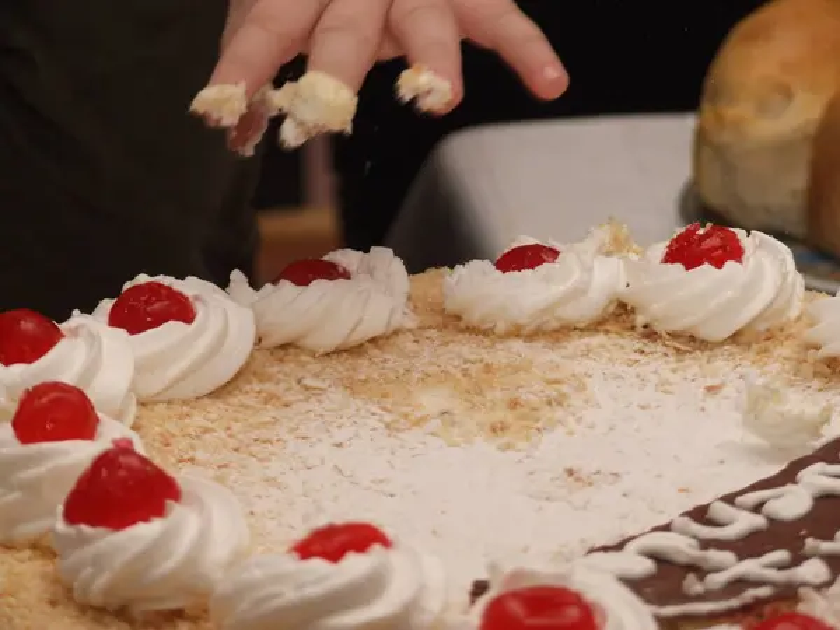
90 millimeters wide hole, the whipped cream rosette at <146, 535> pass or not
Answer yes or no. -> Yes.
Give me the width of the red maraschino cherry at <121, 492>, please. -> 23 millimeters.
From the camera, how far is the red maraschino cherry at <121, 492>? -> 441 millimeters.
